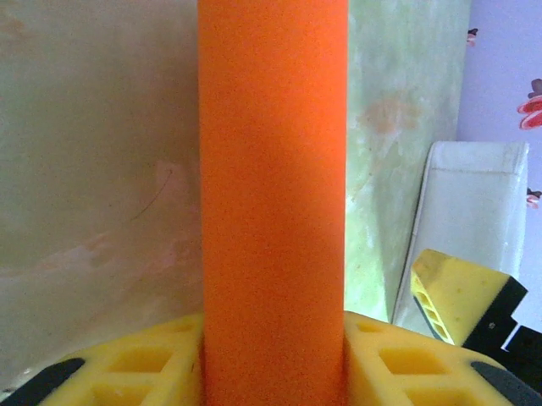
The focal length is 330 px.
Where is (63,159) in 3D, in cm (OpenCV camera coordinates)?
(-5.5, -1.1, 8.7)

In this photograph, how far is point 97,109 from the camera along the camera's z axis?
92mm

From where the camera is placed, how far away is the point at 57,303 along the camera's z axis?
0.090 m

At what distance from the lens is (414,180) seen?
355 millimetres

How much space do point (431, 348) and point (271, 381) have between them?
0.035 meters

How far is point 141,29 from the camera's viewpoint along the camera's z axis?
3.89 inches

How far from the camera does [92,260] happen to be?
0.096 m

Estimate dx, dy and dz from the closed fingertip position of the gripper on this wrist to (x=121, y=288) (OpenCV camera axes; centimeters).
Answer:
(-4.8, -0.3, 0.9)

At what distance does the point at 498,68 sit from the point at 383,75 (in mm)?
373

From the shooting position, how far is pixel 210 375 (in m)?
0.067

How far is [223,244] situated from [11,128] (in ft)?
0.199

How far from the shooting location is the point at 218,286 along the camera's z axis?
61 mm

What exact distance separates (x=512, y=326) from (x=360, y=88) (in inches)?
7.03

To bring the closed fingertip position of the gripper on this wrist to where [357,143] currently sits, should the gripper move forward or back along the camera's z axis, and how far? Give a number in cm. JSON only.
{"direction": "forward", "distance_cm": 13.4}

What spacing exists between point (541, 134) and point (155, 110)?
567 millimetres

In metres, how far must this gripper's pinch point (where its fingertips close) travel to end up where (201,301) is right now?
0.048

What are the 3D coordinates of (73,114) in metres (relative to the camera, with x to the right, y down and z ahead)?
(-0.052, -0.023, 0.087)

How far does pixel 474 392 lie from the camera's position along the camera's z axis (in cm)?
5.6

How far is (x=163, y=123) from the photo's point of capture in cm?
10.9

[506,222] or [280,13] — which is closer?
[280,13]

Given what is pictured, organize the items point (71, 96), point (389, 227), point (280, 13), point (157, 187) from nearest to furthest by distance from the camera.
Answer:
point (280, 13) < point (71, 96) < point (157, 187) < point (389, 227)

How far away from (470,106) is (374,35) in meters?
0.384

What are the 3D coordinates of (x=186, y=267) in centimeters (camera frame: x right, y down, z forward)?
(-3.1, 2.4, 12.4)

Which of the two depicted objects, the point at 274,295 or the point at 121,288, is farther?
the point at 121,288

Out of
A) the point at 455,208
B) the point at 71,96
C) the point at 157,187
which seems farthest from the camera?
the point at 455,208

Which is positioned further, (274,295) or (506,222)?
(506,222)

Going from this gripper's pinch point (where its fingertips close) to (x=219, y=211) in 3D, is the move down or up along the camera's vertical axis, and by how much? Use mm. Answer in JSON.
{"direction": "up", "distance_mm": 28}
